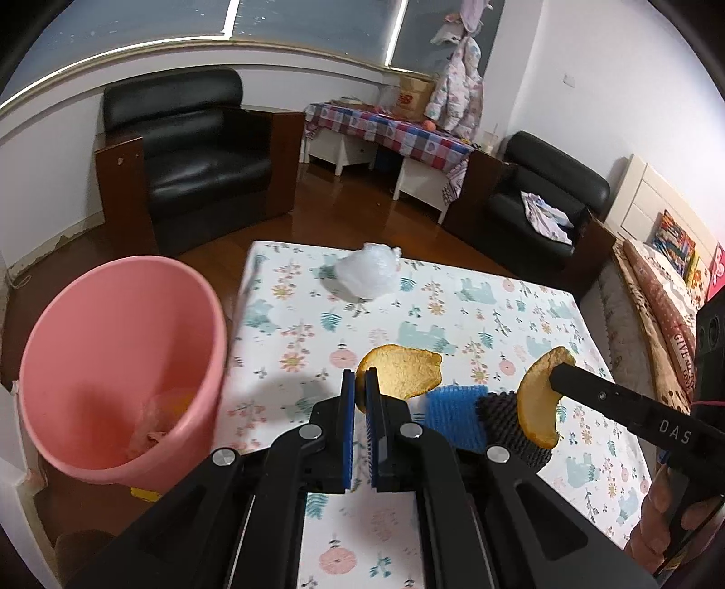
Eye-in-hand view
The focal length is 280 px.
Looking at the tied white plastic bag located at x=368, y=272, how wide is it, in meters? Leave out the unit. 0.064
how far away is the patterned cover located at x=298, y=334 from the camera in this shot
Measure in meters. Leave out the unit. 0.249
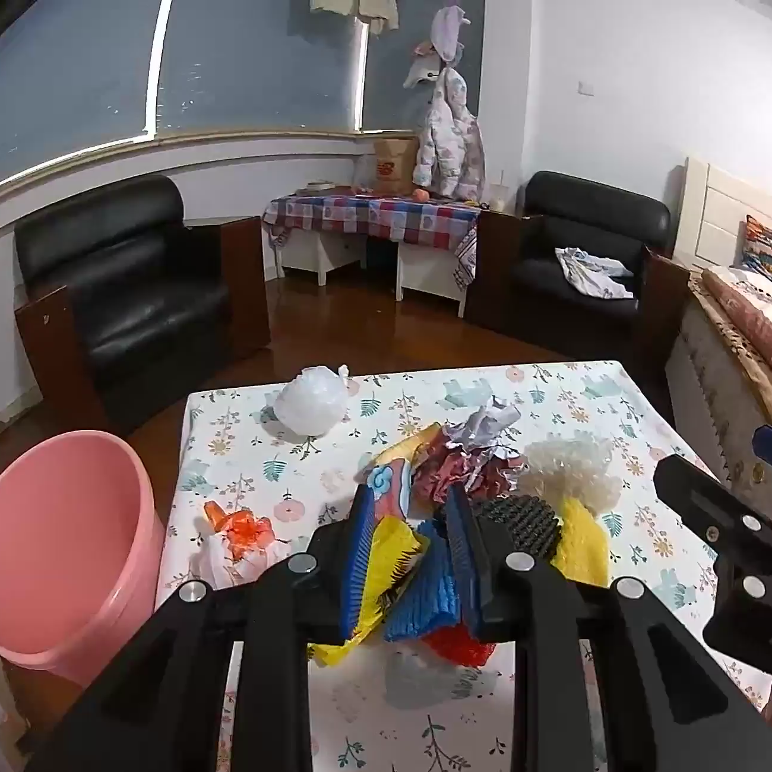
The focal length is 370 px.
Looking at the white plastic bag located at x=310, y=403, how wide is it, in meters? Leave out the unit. 0.061
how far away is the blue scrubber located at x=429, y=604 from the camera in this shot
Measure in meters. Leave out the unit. 0.156
